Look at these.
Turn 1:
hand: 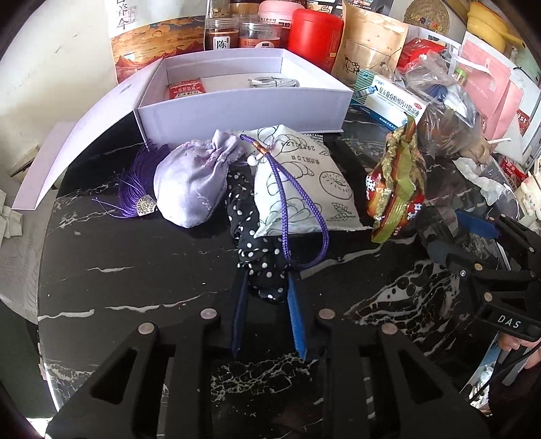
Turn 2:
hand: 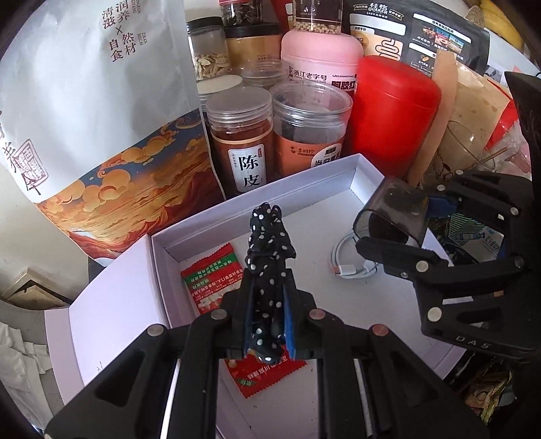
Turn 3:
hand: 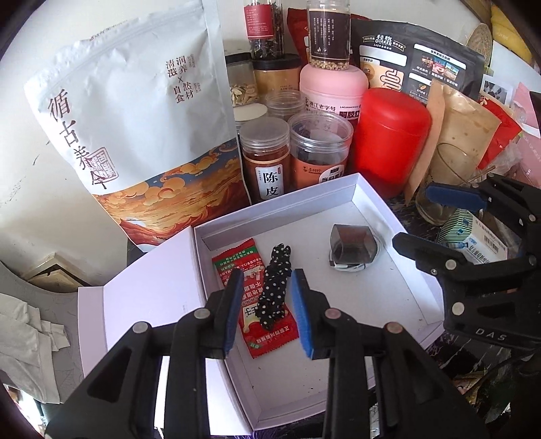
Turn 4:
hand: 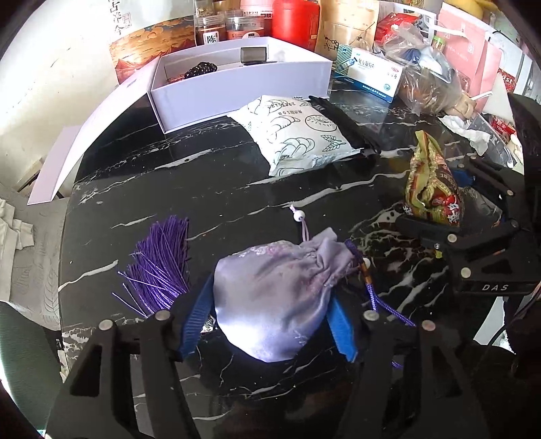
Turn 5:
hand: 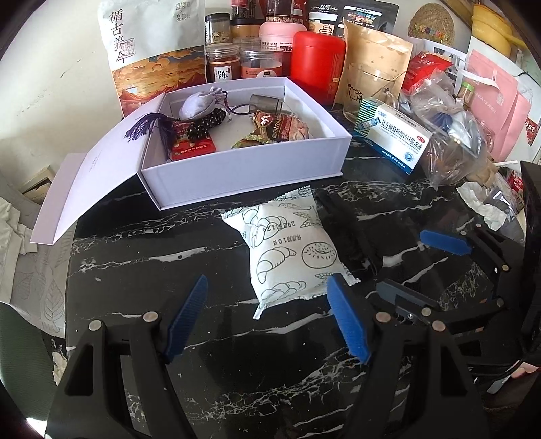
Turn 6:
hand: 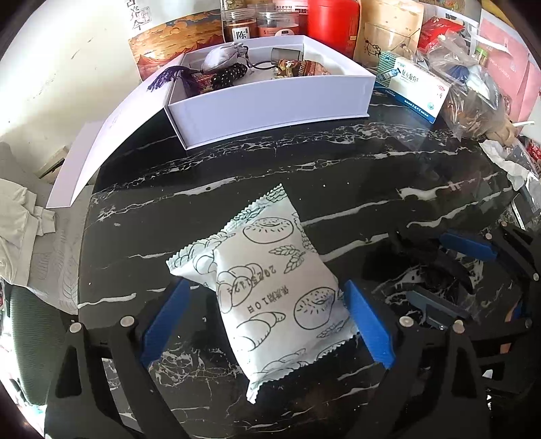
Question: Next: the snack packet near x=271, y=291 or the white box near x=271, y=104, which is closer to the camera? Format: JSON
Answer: {"value": "snack packet"}

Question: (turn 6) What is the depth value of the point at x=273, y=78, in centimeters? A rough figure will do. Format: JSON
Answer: {"value_cm": 27}

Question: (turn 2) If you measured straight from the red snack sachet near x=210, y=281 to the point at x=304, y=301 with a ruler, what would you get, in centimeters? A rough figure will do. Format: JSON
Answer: {"value_cm": 12}

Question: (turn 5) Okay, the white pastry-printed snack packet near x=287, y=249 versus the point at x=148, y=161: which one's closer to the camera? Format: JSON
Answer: {"value": "white pastry-printed snack packet near x=287, y=249"}

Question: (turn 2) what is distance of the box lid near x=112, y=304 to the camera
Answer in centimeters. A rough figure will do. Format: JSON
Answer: {"value_cm": 14}

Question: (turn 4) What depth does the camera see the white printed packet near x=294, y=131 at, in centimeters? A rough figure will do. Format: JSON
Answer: {"value_cm": 14}

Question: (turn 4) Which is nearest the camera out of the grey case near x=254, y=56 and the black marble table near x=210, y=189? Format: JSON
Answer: {"value": "black marble table"}

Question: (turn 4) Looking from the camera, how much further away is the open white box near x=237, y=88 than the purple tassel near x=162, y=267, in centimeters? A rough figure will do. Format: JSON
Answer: {"value_cm": 7}

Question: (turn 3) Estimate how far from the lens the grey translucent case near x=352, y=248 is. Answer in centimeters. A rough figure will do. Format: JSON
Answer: {"value_cm": 21}

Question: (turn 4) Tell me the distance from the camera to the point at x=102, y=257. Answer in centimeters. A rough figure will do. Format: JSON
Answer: {"value_cm": 13}

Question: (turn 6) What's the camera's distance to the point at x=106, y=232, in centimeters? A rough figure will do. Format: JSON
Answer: {"value_cm": 16}

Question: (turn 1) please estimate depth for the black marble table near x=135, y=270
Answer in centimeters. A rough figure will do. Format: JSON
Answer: {"value_cm": 12}

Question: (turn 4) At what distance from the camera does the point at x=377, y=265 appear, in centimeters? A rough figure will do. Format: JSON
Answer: {"value_cm": 13}

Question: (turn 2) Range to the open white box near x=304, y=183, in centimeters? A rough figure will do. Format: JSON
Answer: {"value_cm": 20}

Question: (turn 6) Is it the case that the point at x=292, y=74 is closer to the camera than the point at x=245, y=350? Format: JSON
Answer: {"value": false}

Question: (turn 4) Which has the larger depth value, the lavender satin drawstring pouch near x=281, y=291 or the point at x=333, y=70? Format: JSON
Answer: {"value": "point at x=333, y=70"}

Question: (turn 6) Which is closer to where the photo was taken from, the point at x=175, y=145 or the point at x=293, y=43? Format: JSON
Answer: {"value": "point at x=175, y=145"}

